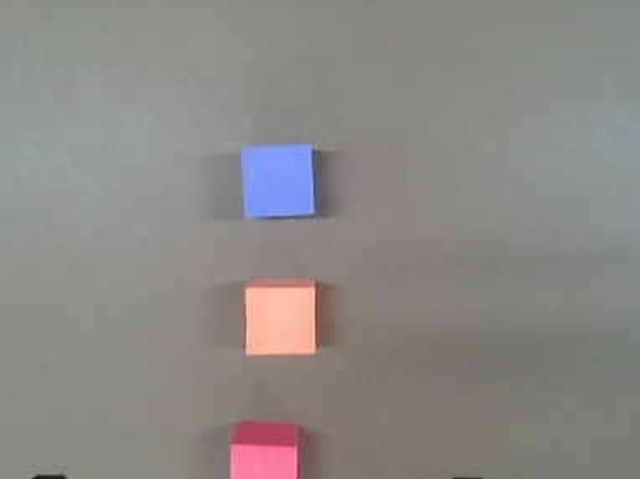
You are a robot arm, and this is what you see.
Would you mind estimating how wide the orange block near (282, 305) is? The width of the orange block near (282, 305) is 5.9 centimeters.
